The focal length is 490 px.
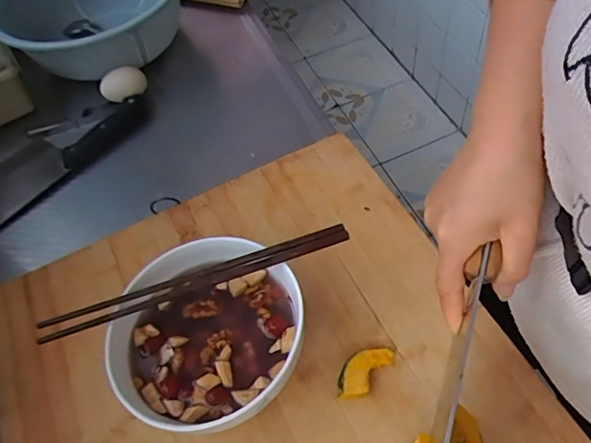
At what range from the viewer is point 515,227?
297mm

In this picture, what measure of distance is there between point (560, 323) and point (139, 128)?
521 millimetres

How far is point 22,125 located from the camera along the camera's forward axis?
0.64 m

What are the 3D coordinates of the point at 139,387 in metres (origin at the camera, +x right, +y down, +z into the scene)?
(-0.118, 0.126, 0.384)

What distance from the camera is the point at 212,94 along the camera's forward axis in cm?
73.2

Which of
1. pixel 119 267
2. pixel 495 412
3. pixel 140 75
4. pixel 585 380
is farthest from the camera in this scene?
pixel 140 75

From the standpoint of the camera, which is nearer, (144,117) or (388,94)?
(144,117)

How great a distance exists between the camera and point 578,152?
22.7 centimetres

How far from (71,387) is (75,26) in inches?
21.17

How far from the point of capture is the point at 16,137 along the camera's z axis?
635 millimetres

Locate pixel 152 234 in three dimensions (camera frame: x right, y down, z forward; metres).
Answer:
(-0.145, 0.013, 0.509)

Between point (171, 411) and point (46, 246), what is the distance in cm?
28.1

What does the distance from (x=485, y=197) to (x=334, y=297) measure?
0.20 m

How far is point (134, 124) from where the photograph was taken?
2.062 feet

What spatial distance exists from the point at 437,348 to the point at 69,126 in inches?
20.72

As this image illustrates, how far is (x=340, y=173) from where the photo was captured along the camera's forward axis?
530mm

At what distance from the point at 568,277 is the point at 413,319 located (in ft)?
0.48

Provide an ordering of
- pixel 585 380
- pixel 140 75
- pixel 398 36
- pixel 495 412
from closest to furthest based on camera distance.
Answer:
pixel 585 380 → pixel 495 412 → pixel 140 75 → pixel 398 36

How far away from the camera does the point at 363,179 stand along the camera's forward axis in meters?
0.52

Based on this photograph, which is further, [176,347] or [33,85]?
[33,85]

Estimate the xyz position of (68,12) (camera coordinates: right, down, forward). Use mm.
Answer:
(-331, -306, 725)

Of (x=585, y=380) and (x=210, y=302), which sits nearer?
(x=585, y=380)

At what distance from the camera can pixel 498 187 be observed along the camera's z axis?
29.4 cm
